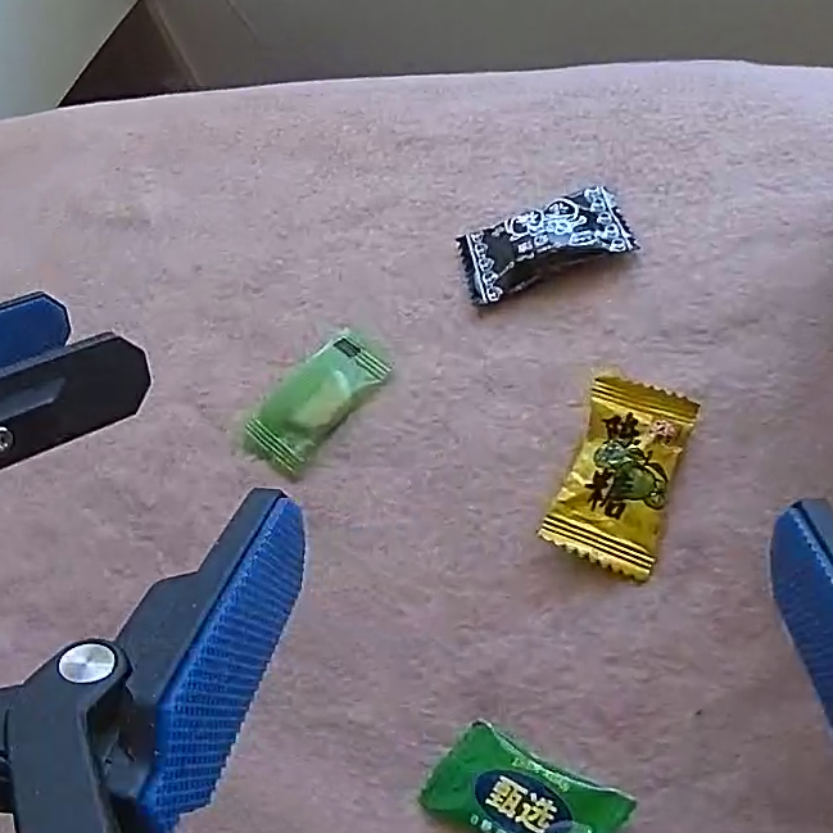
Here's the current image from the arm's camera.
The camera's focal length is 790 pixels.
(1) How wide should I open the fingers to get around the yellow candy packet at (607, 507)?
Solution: 2.4 centimetres
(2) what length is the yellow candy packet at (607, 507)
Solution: 4.6 centimetres
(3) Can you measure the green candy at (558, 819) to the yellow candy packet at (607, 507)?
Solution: 7.5 centimetres
